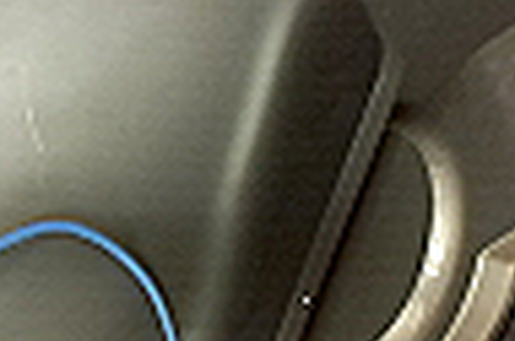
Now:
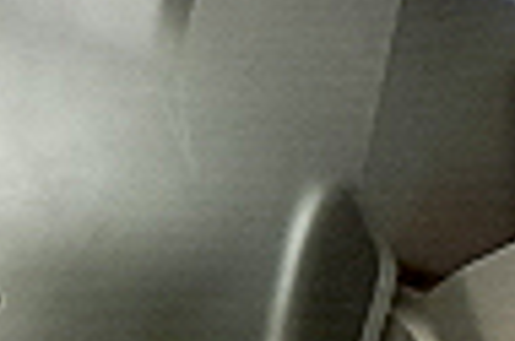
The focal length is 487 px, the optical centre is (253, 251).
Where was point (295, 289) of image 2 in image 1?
[272, 99]
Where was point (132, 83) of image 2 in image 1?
out of view
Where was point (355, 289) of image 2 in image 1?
[346, 93]
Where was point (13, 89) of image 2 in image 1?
out of view
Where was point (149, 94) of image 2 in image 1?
out of view
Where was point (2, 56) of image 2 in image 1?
out of view
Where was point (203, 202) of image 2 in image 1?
out of view
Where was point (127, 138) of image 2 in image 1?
out of view
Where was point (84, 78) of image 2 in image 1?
out of view
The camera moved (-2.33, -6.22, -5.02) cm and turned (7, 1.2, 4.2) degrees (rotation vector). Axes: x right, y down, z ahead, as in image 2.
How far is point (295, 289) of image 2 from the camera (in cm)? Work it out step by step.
Match in image 1: (272, 99)
Lens distortion: small
With the camera's turn undone = (272, 99) rotated by (-7, -1.2, -4.2) degrees = (253, 162)
Disparity in y = 162 - 289 = -127 px
Pixels from centre = 162 - 251 = -89 px
Depth = (focal length * move down - pixels from centre * move ahead) / disparity = (487 * (-6.22) - (-89) * (-5.02)) / (-127) = (-3029.14 - 446.78) / (-127) = -3475.92 / (-127) = 27.4 cm
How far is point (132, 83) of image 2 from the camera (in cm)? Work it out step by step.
Match in image 1: out of view, so can't triangulate
Estimated depth ≈ 23.9 cm
